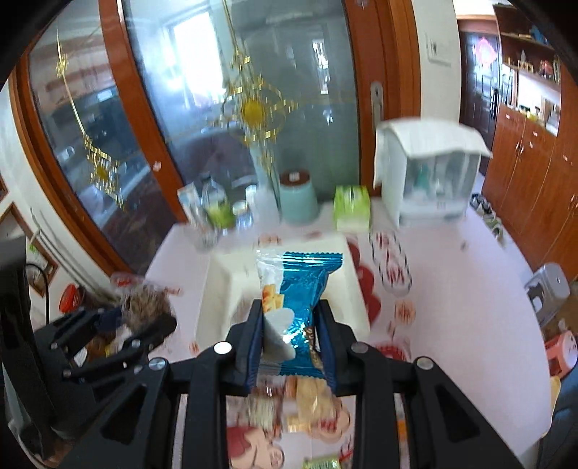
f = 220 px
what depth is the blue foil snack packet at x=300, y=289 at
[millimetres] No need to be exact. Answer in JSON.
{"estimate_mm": 111}
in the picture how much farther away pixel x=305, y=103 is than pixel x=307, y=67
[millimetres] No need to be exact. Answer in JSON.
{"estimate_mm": 77}
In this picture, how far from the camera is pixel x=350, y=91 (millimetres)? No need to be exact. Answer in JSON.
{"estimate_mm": 480}
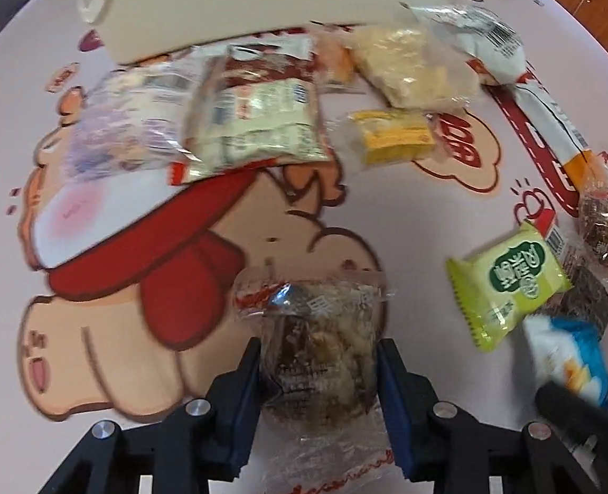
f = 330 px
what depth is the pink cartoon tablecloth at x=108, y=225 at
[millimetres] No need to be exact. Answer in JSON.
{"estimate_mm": 155}
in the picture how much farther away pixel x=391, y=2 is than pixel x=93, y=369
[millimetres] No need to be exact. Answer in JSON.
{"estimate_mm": 78}
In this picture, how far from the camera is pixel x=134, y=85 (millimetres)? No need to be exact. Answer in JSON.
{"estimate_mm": 138}
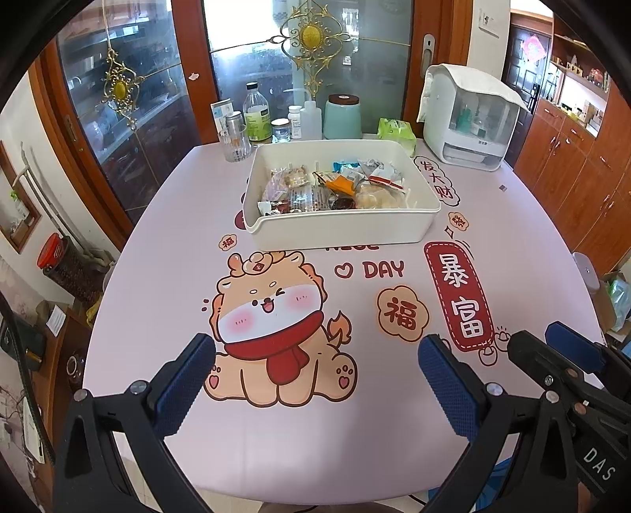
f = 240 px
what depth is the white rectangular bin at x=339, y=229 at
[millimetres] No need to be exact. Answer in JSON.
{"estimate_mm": 368}
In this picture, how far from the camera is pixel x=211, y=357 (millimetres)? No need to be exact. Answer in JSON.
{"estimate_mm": 102}
